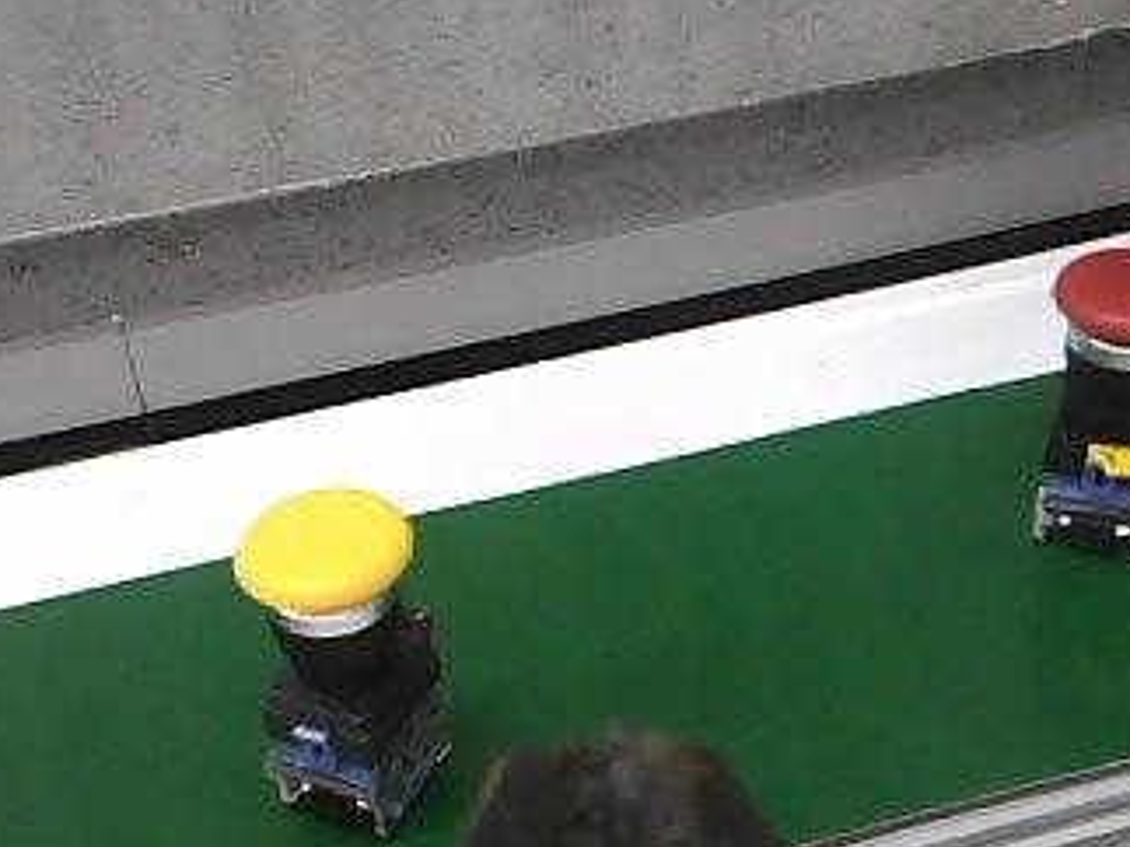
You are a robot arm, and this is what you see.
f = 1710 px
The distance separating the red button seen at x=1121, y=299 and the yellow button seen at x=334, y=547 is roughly 8 inches.
